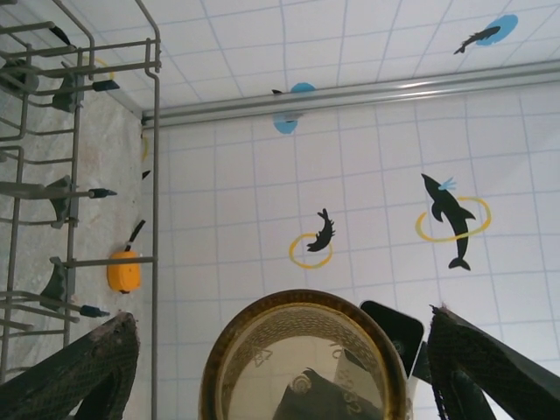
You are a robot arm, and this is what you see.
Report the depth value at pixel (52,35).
17.4 in
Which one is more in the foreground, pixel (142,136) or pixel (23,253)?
pixel (23,253)
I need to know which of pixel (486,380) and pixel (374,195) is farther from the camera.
pixel (374,195)
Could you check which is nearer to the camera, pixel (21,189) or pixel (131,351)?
pixel (131,351)
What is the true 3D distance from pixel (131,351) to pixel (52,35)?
20.1 in
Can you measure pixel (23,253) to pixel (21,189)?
3.7 in
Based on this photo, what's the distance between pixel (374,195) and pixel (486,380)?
23.5 in
